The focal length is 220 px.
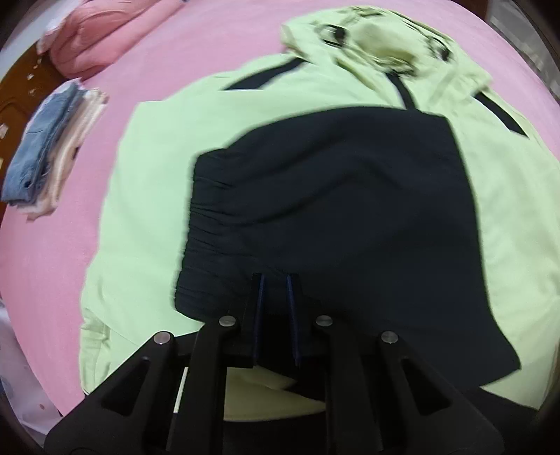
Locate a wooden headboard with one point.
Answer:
[14, 98]

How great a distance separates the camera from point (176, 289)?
0.130 metres

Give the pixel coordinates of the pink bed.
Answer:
[70, 280]

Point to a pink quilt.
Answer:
[105, 39]

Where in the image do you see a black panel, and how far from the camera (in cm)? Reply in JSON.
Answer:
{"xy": [333, 196], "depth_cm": 13.9}

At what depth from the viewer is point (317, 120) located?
14.3cm

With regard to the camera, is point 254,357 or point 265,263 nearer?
point 254,357

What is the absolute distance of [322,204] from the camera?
13.8 centimetres

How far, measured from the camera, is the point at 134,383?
0.145 ft

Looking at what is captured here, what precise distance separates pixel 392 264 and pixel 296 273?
63mm

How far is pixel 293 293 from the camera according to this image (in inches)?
4.13

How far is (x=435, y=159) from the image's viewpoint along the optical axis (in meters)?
0.136

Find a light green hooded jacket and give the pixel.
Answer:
(147,210)

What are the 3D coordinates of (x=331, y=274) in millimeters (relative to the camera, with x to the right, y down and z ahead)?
(33, 28, 126)

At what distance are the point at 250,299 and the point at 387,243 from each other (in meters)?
0.091

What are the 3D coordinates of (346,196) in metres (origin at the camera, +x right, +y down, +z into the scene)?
(0.046, -0.021, 0.138)

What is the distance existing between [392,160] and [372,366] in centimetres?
13.7

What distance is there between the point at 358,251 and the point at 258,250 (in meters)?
0.063

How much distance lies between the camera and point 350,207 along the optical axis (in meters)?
0.135

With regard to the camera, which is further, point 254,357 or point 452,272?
point 452,272

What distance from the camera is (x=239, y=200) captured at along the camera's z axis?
143 mm
